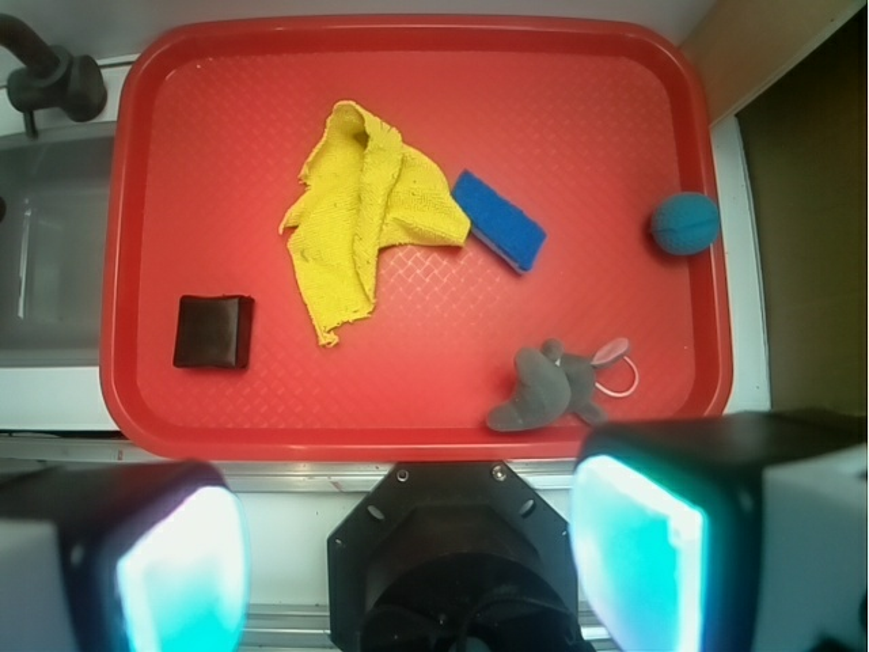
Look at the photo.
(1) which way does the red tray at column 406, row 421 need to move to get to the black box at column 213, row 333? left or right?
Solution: left
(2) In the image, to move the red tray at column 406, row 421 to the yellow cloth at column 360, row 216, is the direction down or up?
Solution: up
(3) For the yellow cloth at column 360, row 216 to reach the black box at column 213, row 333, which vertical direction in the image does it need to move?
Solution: down
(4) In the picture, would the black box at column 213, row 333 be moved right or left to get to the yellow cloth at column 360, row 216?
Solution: right
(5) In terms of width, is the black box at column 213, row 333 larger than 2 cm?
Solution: yep
